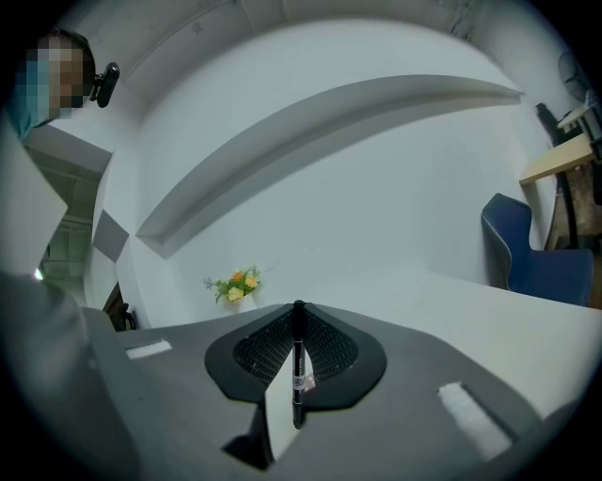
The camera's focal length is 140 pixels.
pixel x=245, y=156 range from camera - 52 cm
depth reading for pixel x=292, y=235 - 51 cm
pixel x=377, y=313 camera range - 38 cm
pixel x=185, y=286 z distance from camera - 58 cm
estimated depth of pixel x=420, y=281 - 39 cm
